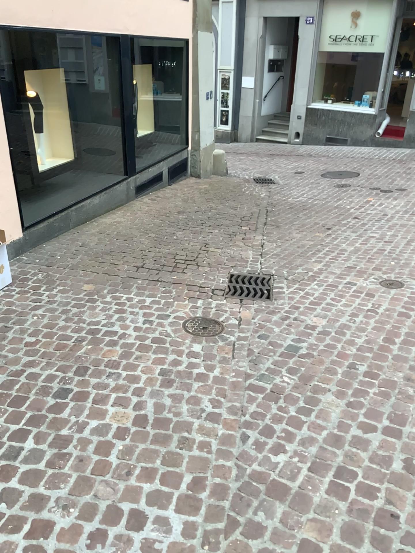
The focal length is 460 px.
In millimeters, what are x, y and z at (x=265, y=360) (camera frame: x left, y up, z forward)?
(-356, -542, 2750)

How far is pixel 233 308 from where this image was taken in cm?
340

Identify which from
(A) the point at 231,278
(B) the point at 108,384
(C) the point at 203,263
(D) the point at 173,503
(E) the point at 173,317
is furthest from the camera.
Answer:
(C) the point at 203,263

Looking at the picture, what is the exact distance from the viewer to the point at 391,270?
13.1 feet

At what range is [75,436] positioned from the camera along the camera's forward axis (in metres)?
2.13

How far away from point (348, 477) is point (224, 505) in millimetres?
538

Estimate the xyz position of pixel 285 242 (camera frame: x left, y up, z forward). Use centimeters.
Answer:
(-82, 30, 475)

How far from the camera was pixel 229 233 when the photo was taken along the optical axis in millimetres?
4898

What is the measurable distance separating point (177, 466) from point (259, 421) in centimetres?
49

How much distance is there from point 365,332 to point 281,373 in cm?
74

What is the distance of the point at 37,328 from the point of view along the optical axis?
2990 mm

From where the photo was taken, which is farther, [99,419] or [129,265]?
[129,265]

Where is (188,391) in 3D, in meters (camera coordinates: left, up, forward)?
(0.10, -0.65, 2.47)

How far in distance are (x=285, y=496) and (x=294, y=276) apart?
7.59 feet

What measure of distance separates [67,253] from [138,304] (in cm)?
122

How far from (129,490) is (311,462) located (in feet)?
2.58

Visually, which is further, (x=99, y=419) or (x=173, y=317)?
(x=173, y=317)

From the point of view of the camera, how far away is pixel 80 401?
2.35 meters

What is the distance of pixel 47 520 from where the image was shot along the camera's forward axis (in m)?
1.73

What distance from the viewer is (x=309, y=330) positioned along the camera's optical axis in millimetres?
3066

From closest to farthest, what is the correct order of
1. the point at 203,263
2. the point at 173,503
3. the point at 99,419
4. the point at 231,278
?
the point at 173,503, the point at 99,419, the point at 231,278, the point at 203,263

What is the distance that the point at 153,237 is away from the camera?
4652mm

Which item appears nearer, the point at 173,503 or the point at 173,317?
the point at 173,503
